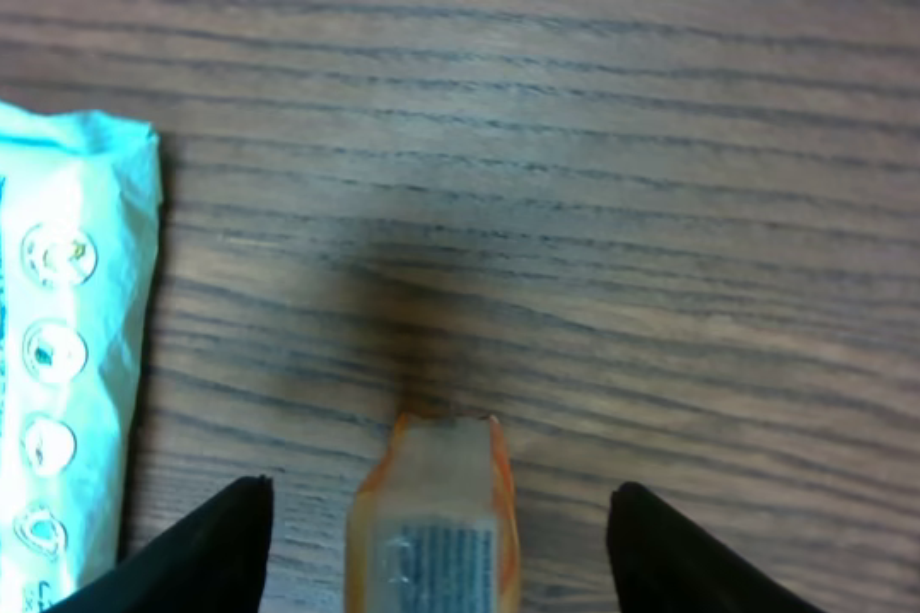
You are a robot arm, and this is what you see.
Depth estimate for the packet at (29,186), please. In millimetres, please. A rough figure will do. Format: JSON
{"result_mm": 103}
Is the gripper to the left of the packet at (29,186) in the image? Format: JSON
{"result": false}
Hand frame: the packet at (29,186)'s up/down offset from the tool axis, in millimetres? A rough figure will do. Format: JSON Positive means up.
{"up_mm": 48}
